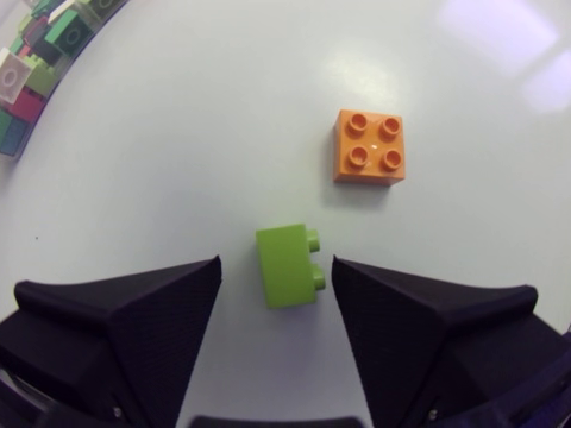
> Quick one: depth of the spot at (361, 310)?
0.083 m
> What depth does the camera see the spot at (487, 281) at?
0.129 m
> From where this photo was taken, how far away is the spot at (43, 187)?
0.138 m
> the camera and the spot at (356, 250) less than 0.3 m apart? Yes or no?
yes
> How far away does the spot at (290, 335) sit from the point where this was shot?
0.130 m
